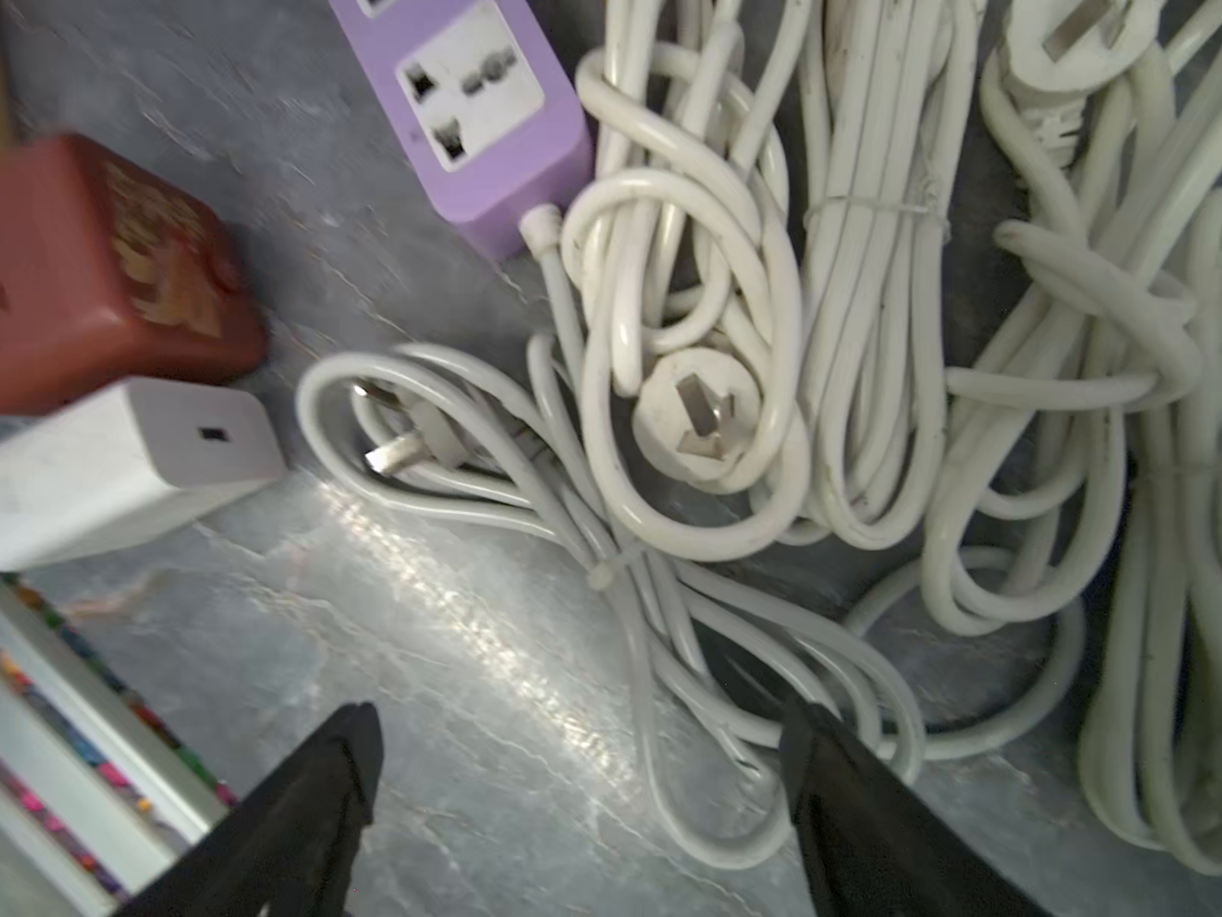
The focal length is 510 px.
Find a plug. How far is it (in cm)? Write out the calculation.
Position in the image: (476, 97)
Edge pixels: (399, 138), (555, 57)
Size in pixels = √((555 − 399)² + (138 − 57)²) = 176 px
True size ≈ 4.7 cm
Depth = focal length × true size / size in pixels = 510 × 4.7 / 176 = 13.6 cm
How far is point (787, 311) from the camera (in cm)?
13.3
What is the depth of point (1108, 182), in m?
0.147
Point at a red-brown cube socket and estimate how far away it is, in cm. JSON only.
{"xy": [75, 281], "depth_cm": 13.3}
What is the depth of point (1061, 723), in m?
0.172
